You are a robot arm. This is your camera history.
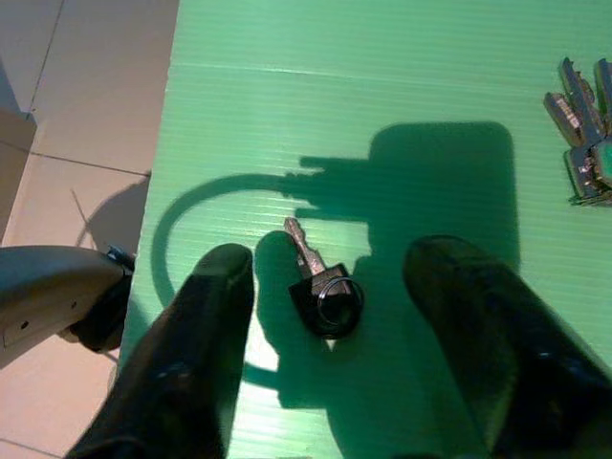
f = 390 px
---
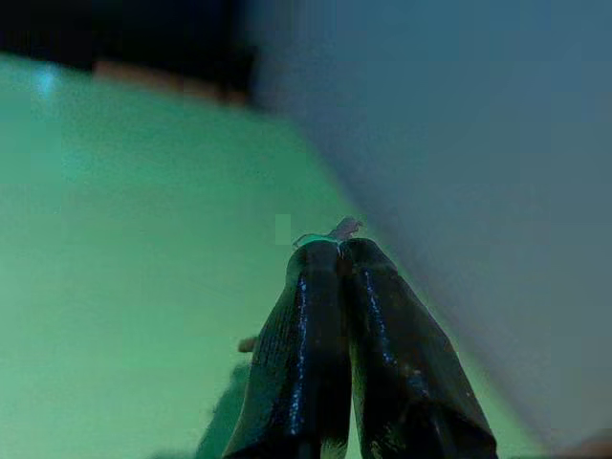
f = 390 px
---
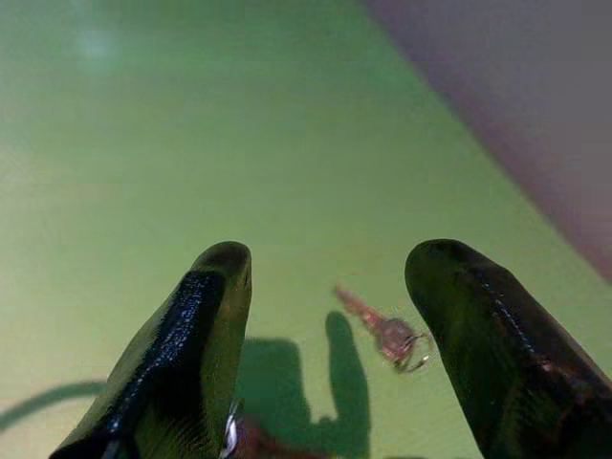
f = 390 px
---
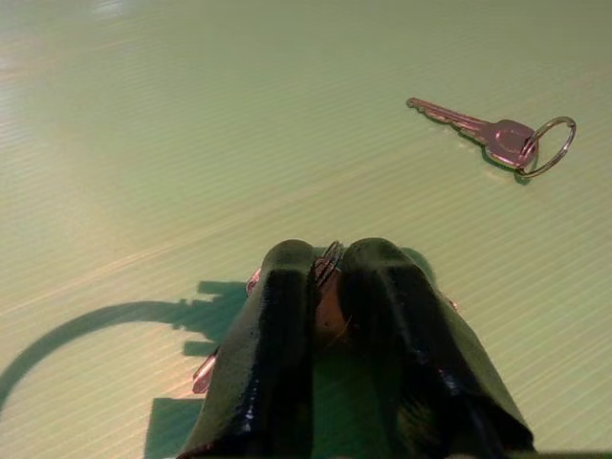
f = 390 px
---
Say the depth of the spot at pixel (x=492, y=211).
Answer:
13.0 centimeters
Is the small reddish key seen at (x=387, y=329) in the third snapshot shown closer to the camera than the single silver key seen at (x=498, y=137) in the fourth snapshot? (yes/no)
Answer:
no
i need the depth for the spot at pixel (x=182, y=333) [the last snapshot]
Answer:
10.7 centimeters
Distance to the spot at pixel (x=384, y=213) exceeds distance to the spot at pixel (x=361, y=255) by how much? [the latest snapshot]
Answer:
2.2 centimeters
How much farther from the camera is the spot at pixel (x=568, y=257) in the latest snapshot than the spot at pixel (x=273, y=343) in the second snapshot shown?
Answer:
5.8 centimeters
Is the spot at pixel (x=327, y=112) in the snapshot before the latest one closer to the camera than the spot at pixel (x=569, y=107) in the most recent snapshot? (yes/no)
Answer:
no
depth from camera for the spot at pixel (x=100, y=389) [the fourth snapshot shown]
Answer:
9.9 centimeters
